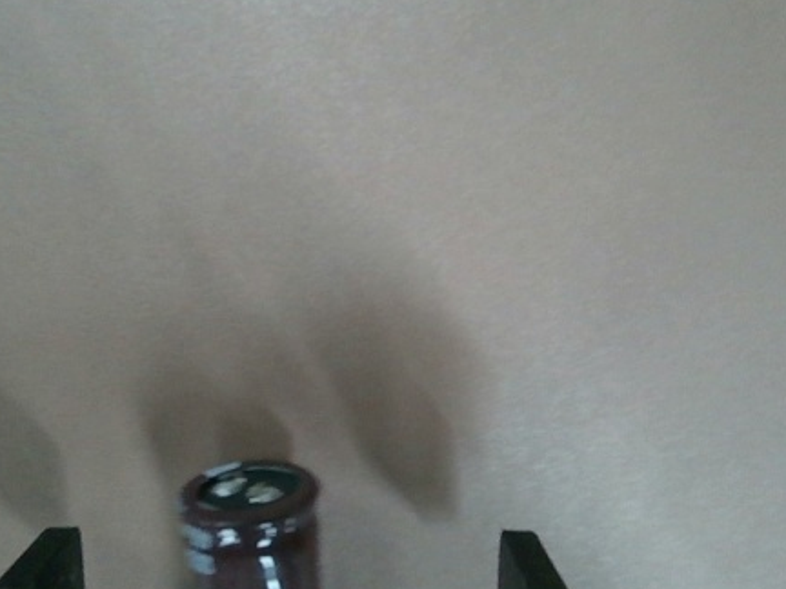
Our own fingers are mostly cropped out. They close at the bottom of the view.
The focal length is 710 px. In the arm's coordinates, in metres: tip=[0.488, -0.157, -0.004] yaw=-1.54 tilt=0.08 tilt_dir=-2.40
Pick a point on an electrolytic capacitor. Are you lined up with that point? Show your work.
Electrolytic capacitor: at (259, 588)
Going straight down, the gripper lands at: (290, 568)
Offset right in the picture ≈ -0.006 m
Offset up in the picture ≈ 0.010 m (as if seen from straight overhead; perspective puts the point's pixel below the landing spot)
Picture right, in the arm's axes = (cos(yaw), sin(yaw)) = (cos(-1.54), sin(-1.54)) = (0.031, -1.000)
Picture up, in the arm's axes = (-sin(yaw), cos(yaw)) = (1.000, 0.031)
Move = offset right * picture right + offset up * picture up = -0.006 * (0.031, -1.000) + 0.010 * (1.000, 0.031) = (0.010, 0.006) m
Target = tip + move = (0.488, -0.157) + (0.010, 0.006) = (0.498, -0.151) m
Length of the move = sqrt(0.010^2 + 0.006^2) = 0.012 m
Lined up (within 0.02 m)? 0.012 < 0.02, so yes
